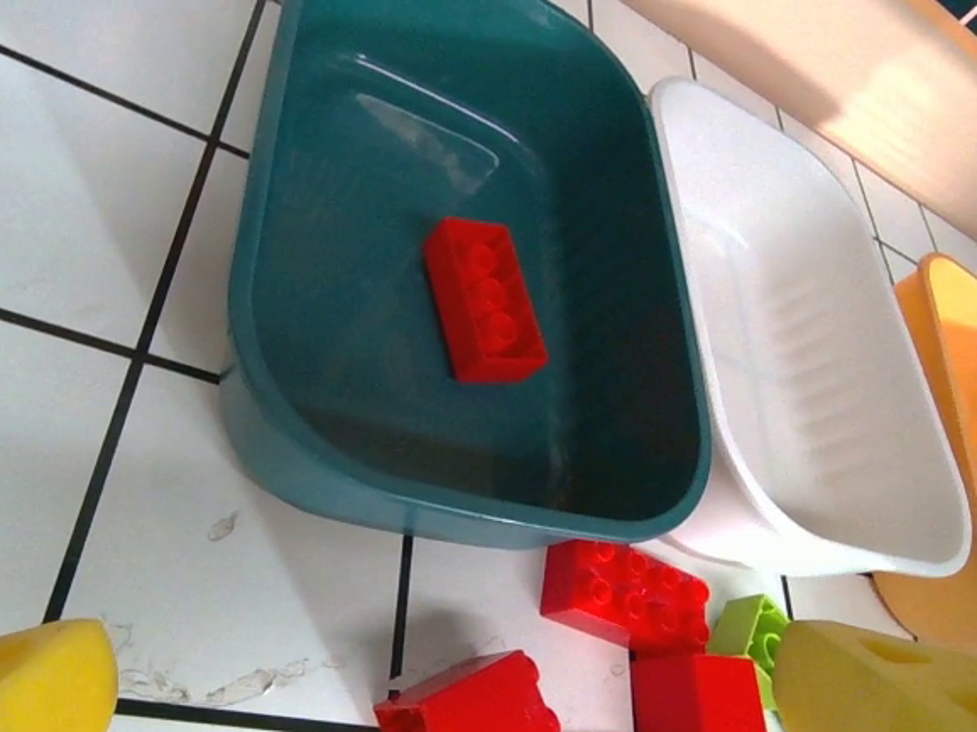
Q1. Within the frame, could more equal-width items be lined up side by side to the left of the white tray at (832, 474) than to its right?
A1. yes

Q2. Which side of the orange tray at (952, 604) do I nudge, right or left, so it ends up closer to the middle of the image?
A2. right

